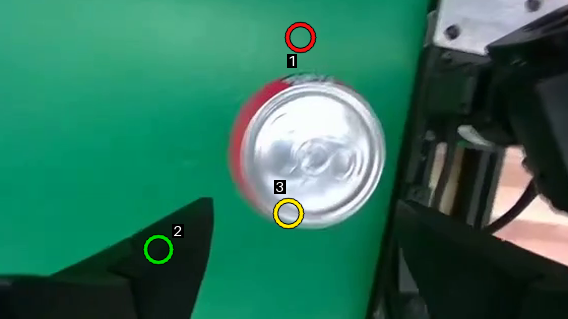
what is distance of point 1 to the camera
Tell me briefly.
228 millimetres, roughly.
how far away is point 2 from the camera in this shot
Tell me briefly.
About 68 millimetres from the camera.
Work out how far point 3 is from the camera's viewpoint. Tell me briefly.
Close to 124 millimetres.
